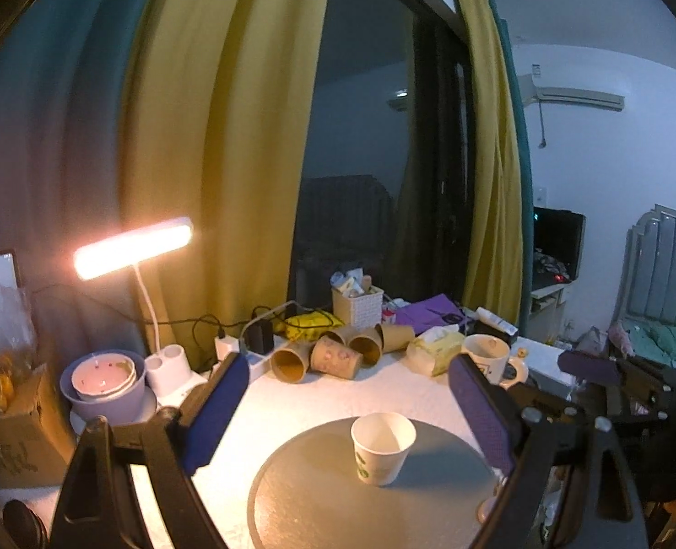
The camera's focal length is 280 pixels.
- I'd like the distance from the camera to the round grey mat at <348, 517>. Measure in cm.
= 22.9
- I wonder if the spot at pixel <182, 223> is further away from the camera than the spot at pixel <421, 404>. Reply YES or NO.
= NO
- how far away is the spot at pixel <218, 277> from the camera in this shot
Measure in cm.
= 49.3
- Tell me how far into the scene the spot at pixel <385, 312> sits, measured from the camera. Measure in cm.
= 71.4
